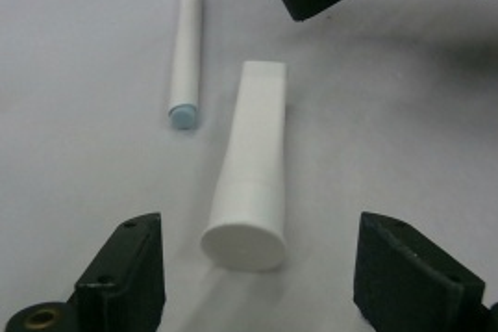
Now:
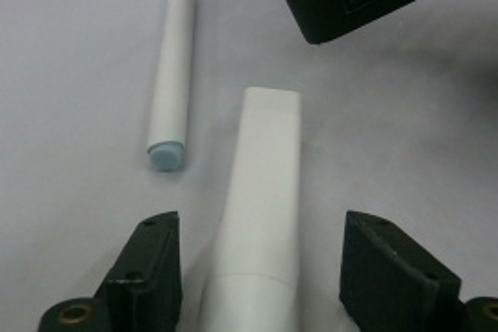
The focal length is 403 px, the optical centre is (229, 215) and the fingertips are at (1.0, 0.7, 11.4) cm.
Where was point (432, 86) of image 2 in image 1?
[400, 59]
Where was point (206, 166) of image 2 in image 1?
[215, 123]
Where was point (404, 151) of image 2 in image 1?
[376, 109]
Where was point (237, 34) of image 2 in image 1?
[239, 24]
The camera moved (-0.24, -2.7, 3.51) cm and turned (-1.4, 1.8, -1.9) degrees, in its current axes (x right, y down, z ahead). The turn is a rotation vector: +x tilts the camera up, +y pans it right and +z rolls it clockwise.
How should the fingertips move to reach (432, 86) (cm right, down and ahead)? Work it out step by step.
In image 1: (400, 59)
Lens distortion: small
Corrected for the turn = (400, 59) rotated by (1.4, -1.8, 1.9) degrees = (392, 55)
Disparity in x = 392 - 432 = -40 px
Pixels from centre = 392 - 229 = 163 px
Depth = (focal length × move right - pixels from centre × move ahead) / disparity = (403 × (-0.24) - 163 × 3.51) / (-40) = (-96.72 - 572.13) / (-40) = -668.85 / (-40) = 16.7 cm
Right of the camera = (x - centre x) × depth / focal length = (432 - 229) × 16.7 / 403 = 8.4 cm
Down from the camera = (y - centre y) × depth / focal length = (86 - 215) × 16.7 / 403 = -5.3 cm
Offset = (right, down, depth) - fingertips = (8.4, -5.3, 16.7) - (1.0, 0.7, 11.4) = (7.4, -6.0, 5.3) cm
Would the fingertips close on that exact spot? no
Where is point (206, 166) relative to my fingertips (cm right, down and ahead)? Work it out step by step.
In image 1: (215, 123)
Lens distortion: small
Corrected for the turn = (215, 123) rotated by (1.4, -1.8, 1.9) degrees = (205, 112)
Disparity in y = 112 - 166 = -54 px
Pixels from centre = 112 - 215 = -103 px
Depth = (focal length × move down - pixels from centre × move ahead) / disparity = (403 × (-2.7) - (-103) × 3.51) / (-54) = (-1088.1 - (-361.53)) / (-54) = -726.57 / (-54) = 13.5 cm
Right of the camera = (x - centre x) × depth / focal length = (206 - 229) × 13.5 / 403 = -0.8 cm
Down from the camera = (y - centre y) × depth / focal length = (166 - 215) × 13.5 / 403 = -1.6 cm
Offset = (right, down, depth) - fingertips = (-0.8, -1.6, 13.5) - (1.0, 0.7, 11.4) = (-1.8, -2.3, 2.1) cm
Would the fingertips close on that exact spot? no
